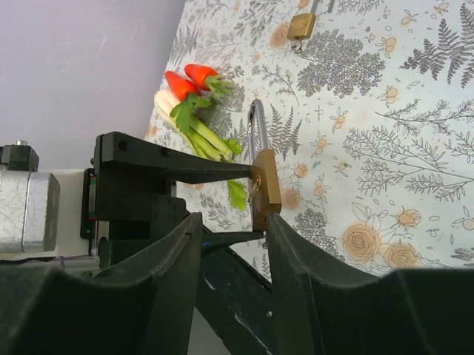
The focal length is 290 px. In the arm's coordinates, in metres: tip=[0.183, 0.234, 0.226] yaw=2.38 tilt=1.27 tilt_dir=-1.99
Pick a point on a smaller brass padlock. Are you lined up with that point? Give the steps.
Smaller brass padlock: pixel (301, 25)
Where the gripper would land if lowered vertically: (394, 235)
Gap right in the picture ≈ -0.079 m
Gap up in the picture ≈ 0.293 m
Picture right, in the arm's axes = (cos(yaw), sin(yaw)) = (cos(2.38), sin(2.38)) = (-0.724, 0.690)
Picture up, in the arm's axes = (-sin(yaw), cos(yaw)) = (-0.690, -0.724)
Move = gap right × picture right + gap up × picture up = -0.079 × (-0.724, 0.690) + 0.293 × (-0.690, -0.724) = (-0.145, -0.267) m
New position = tip + move = (0.183, 0.234) + (-0.145, -0.267) = (0.038, -0.033) m
Length of the move = √((-0.145)² + (-0.267)²) = 0.304 m
Lined up (within 0.02 m)? 0.304 ≥ 0.02, so no
